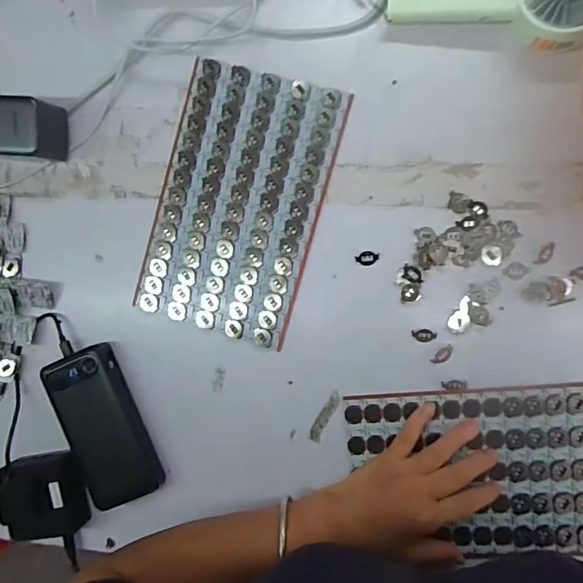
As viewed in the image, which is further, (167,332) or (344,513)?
(167,332)

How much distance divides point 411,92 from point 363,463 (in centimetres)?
35.1

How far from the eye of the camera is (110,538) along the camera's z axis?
0.501 meters

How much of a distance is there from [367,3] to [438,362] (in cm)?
34.0

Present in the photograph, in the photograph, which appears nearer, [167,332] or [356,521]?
[356,521]

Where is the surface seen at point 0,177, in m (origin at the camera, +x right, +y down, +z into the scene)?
(-0.305, -0.119, 0.502)

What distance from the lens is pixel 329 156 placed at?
0.454 meters

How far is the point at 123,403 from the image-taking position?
481 millimetres

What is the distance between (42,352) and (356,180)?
360 mm

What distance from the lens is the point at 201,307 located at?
1.546ft

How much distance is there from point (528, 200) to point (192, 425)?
38.3 cm

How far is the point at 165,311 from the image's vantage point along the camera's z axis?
18.74 inches

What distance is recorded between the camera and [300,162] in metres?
0.457

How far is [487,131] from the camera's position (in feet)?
1.412

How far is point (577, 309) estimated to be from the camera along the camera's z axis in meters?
0.428

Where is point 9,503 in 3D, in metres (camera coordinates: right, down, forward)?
(-0.270, 0.203, 0.457)

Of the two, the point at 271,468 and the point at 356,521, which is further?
the point at 271,468

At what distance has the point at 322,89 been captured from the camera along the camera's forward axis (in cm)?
45.2

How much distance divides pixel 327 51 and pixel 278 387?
0.323 metres

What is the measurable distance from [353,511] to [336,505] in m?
0.016

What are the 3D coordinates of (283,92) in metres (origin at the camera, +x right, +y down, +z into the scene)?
(-0.007, -0.190, 0.458)
